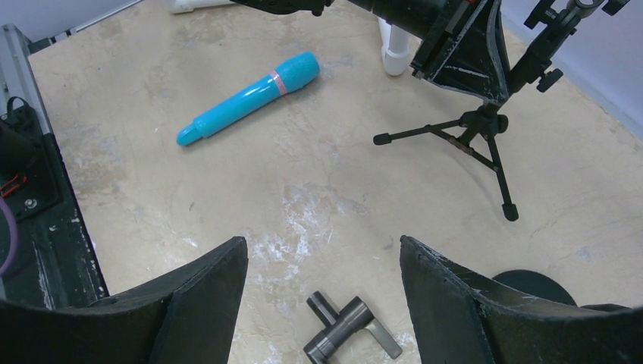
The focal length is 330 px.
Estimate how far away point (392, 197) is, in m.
0.44
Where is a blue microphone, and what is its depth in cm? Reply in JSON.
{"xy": [291, 76], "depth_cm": 47.7}
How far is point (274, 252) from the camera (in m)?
0.42
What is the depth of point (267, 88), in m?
0.48
